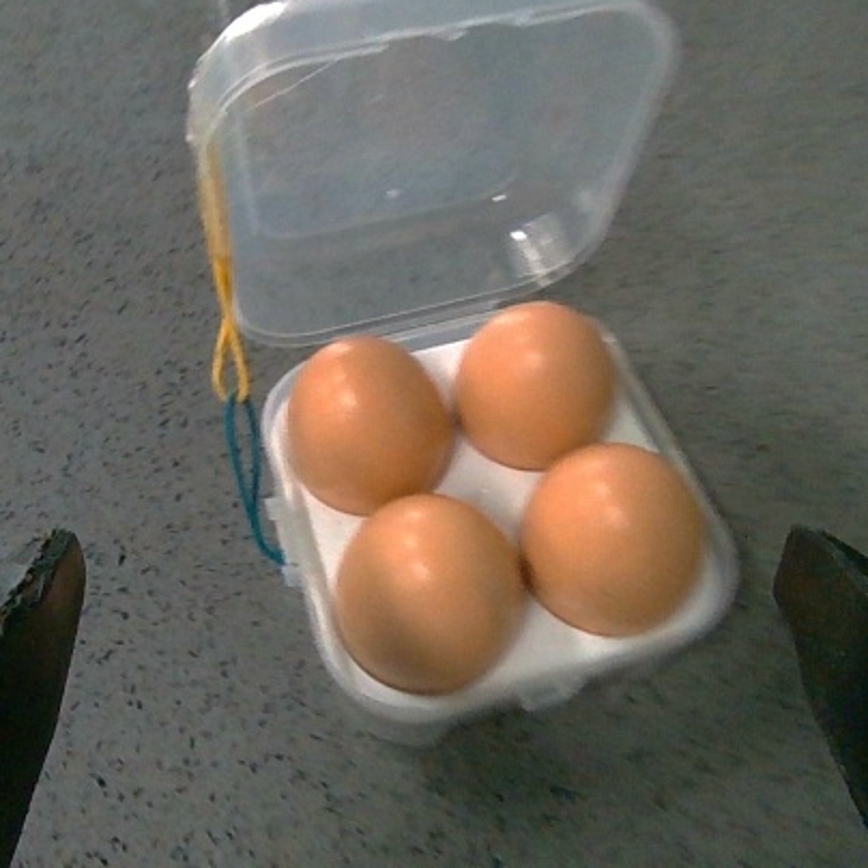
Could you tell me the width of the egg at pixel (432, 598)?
3.9 cm
